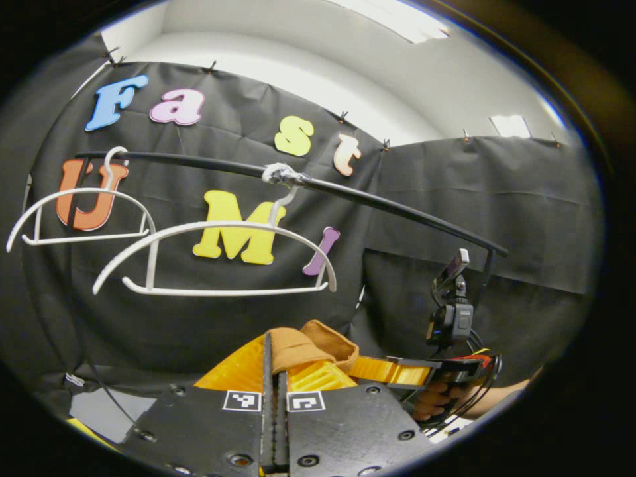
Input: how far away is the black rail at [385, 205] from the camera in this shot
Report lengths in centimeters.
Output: 25.2 cm
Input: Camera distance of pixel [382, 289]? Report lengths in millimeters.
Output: 899 mm
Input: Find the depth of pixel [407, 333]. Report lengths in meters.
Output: 0.758 m
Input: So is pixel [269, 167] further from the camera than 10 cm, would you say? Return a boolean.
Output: true
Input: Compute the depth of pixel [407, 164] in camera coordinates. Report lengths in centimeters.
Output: 89.2 cm
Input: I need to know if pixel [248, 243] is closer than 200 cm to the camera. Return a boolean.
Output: true
